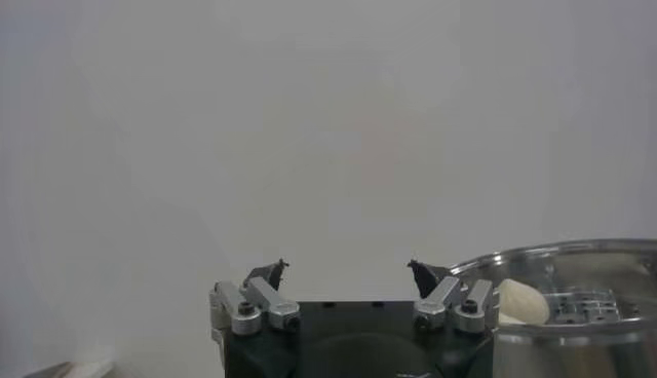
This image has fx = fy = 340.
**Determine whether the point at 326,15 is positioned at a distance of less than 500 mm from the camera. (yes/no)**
No

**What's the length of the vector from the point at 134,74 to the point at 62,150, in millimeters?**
205

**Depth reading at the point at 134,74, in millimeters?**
644

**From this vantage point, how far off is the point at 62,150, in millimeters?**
648

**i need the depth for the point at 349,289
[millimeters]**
673

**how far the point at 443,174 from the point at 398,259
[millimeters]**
191

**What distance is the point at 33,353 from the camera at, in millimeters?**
662

